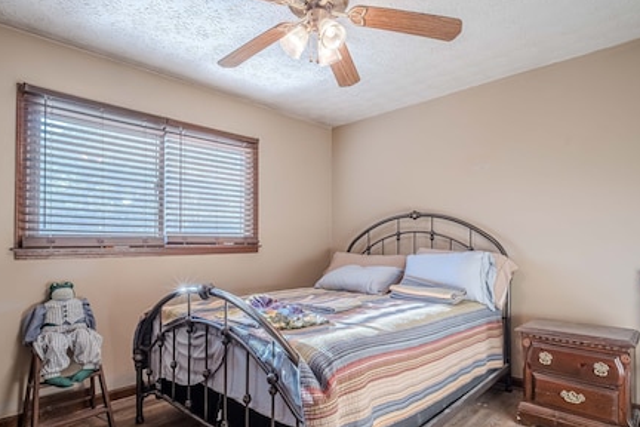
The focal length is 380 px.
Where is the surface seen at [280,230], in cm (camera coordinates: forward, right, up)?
(391, -40, -19)

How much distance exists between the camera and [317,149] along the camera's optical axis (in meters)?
4.37

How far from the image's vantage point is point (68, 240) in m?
2.58

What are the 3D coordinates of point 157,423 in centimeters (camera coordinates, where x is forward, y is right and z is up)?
(239, -105, -136)

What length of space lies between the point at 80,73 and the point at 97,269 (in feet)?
4.48

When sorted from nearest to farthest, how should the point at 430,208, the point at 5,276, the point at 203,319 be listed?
1. the point at 203,319
2. the point at 5,276
3. the point at 430,208

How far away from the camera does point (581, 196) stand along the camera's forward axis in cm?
273

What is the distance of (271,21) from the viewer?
7.88 ft

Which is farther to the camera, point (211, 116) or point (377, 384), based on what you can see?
point (211, 116)

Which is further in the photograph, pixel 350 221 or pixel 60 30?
pixel 350 221

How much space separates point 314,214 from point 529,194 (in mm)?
2144

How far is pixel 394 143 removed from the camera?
3905mm

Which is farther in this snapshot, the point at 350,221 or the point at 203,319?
the point at 350,221

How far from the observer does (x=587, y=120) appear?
2743 mm

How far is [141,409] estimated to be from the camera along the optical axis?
7.73 ft

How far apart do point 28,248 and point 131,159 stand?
90cm

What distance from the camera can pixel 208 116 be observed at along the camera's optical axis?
3.40m

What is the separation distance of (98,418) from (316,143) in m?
3.20

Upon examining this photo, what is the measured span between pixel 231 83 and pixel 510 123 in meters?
2.33

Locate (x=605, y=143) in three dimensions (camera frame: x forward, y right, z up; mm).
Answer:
(2653, 1981, 479)

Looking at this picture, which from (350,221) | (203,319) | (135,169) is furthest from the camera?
(350,221)

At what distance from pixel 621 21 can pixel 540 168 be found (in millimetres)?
1004

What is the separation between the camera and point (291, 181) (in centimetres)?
406
